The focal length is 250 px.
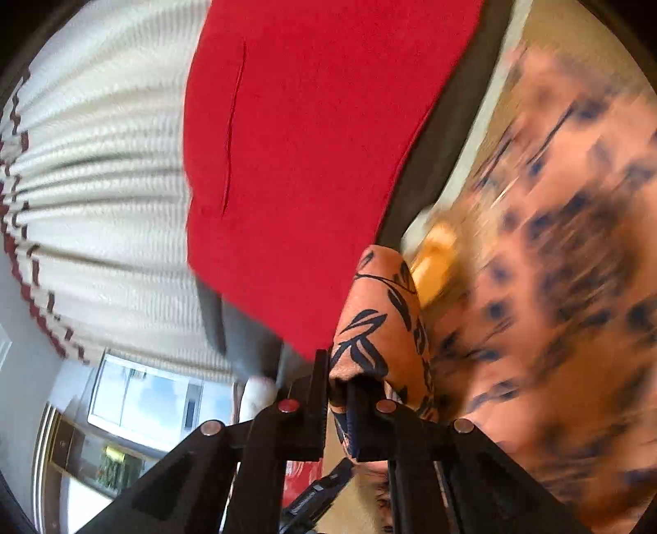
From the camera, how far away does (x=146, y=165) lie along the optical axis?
0.621 metres

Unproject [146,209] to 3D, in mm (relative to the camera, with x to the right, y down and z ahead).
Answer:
(-690, -289, 724)

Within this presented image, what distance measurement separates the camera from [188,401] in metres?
1.225

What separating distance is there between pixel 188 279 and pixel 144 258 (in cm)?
23.1

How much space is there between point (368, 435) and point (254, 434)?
0.115 ft

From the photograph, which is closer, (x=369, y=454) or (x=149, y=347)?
(x=369, y=454)

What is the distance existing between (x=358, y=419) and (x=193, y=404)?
156.3cm

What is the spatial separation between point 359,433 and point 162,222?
992mm

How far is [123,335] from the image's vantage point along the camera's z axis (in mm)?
1153

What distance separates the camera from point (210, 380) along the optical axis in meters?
1.350

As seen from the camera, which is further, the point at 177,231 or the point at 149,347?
the point at 149,347

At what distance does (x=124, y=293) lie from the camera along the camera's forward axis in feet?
3.160

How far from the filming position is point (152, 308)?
103.3 centimetres

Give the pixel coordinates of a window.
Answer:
(156, 398)

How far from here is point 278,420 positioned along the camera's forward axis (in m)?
0.071

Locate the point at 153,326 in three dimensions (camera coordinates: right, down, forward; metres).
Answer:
(-0.962, 0.213, 1.111)

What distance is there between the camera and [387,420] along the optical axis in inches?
2.87

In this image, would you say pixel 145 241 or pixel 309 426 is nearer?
pixel 309 426

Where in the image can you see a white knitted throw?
(102, 185)

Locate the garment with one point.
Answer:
(378, 321)

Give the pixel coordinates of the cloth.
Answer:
[554, 267]
